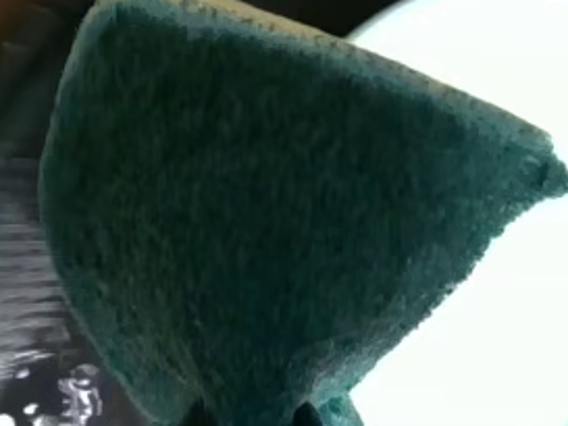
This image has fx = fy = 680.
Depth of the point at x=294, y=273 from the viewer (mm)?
Depth: 88 millimetres.

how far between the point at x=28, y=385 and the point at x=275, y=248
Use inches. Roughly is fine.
About 5 inches.

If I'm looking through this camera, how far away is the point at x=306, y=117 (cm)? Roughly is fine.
Close to 9 centimetres.

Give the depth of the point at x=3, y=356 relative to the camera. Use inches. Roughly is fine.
The point at x=3, y=356 sits about 7 inches away.

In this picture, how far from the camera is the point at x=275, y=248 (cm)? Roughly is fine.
It's 9 centimetres away.

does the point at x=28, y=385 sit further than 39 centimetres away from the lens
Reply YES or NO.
NO

